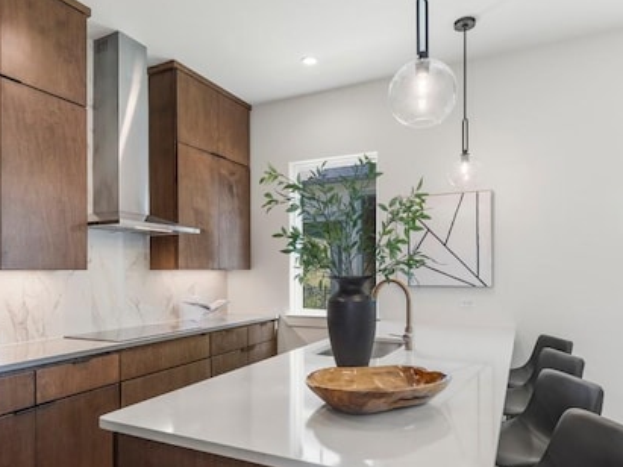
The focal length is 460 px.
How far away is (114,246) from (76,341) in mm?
936

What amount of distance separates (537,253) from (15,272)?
140 inches

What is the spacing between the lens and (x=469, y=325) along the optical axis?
3.63 metres

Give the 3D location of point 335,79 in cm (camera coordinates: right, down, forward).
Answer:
(20, -131, 410)

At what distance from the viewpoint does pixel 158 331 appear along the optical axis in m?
3.19

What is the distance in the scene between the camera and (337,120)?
170 inches

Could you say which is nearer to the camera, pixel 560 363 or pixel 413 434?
pixel 413 434

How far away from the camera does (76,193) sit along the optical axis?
9.29ft

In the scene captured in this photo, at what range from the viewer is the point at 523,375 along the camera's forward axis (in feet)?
10.4

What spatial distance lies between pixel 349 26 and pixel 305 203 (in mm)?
1788

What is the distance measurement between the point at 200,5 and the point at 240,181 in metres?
1.81

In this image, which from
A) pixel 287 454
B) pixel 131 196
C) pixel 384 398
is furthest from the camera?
pixel 131 196

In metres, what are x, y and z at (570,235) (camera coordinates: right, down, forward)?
(1.85, 0.03, 3.40)

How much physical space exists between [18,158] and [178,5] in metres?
1.32

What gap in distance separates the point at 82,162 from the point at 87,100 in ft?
1.95

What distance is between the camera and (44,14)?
8.83 feet

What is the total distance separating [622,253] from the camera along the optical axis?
3.24m

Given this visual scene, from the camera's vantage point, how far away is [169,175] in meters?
3.70

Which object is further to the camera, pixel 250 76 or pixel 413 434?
pixel 250 76

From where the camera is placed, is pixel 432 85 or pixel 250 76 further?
pixel 250 76

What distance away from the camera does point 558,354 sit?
7.81 ft

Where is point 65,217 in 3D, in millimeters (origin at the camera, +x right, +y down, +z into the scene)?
(-1473, -90, 2747)

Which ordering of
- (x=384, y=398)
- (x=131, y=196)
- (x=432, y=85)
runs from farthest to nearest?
(x=131, y=196) → (x=432, y=85) → (x=384, y=398)
